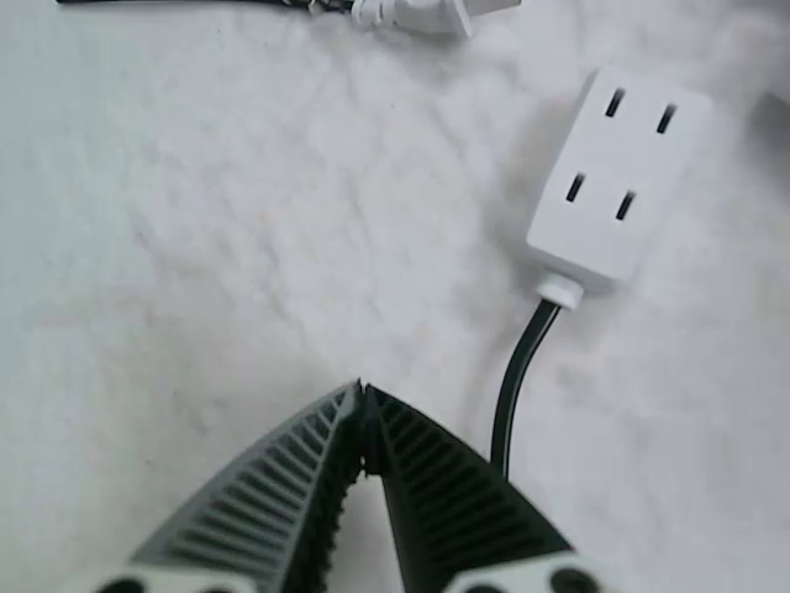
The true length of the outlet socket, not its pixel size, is 0.043 m.
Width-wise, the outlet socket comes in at 0.024 m.
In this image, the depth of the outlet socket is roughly 0.120 m.
